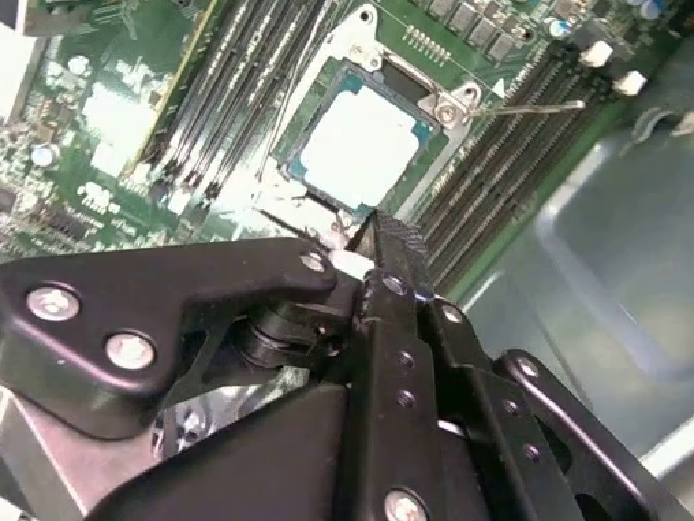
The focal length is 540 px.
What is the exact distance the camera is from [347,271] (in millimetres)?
143

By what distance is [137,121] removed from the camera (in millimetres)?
248

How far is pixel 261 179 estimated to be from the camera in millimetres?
259

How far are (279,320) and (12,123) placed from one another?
0.208 metres

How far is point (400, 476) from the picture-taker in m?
0.069

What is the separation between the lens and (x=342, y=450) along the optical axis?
0.077m

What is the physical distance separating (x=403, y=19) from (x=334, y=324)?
0.542 ft

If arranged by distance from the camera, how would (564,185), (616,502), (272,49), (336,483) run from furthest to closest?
(564,185), (272,49), (616,502), (336,483)

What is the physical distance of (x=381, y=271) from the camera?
0.439 ft

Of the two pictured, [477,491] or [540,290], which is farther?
[540,290]

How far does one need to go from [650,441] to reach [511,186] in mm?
143

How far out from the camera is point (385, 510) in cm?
6.3

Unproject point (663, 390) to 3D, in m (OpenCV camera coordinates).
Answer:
(0.093, 0.038, 0.157)

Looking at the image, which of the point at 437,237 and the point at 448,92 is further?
the point at 437,237

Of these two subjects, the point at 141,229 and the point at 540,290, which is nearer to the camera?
the point at 540,290

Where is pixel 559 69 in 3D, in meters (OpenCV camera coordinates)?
(0.094, -0.084, 0.239)

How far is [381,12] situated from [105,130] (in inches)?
5.30

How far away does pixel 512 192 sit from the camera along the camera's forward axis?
0.866ft

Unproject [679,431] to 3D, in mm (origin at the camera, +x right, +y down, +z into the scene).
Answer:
(87, 45, 138)

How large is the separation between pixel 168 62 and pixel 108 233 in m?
0.091

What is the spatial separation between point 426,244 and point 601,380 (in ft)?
0.377

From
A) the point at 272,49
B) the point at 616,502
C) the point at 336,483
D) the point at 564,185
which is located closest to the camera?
the point at 336,483

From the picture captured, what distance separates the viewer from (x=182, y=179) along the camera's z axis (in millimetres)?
252
